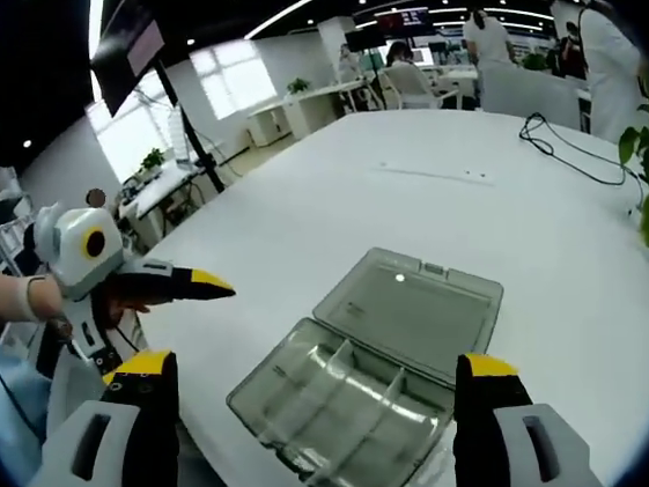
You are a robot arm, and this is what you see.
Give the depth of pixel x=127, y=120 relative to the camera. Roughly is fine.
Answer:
Its depth is about 287 cm.
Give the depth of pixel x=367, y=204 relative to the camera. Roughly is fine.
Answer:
Its depth is about 42 cm.
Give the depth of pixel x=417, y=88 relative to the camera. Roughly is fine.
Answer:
Its depth is about 155 cm.
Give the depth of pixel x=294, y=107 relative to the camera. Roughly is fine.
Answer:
Its depth is about 333 cm.
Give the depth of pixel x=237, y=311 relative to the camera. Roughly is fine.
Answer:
Its depth is about 32 cm.
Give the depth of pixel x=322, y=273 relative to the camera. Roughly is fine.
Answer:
Its depth is about 33 cm.
